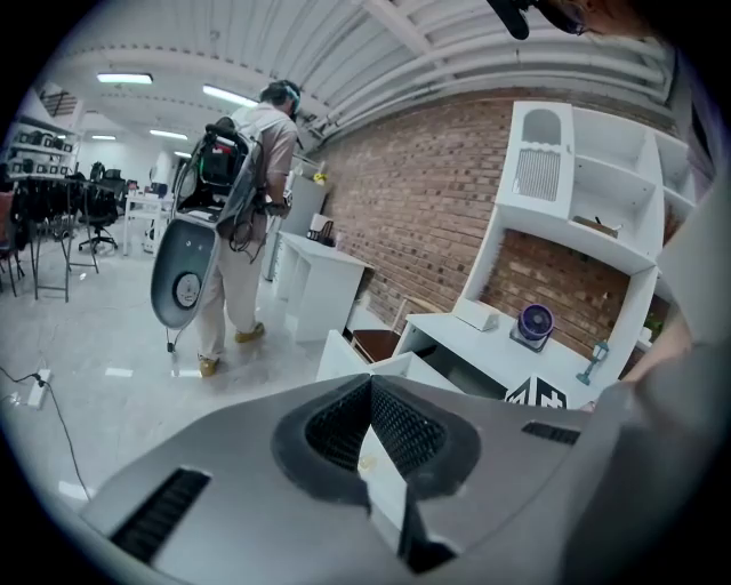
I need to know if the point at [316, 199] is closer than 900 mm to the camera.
Nope.
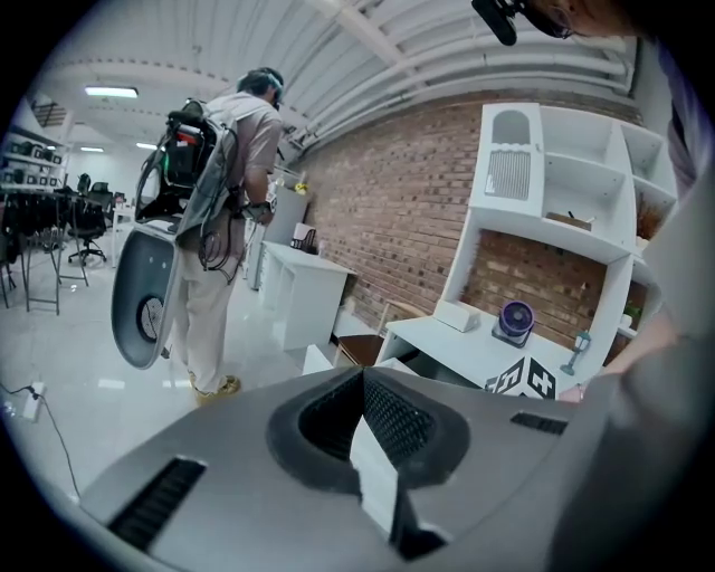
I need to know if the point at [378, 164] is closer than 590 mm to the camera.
Nope.
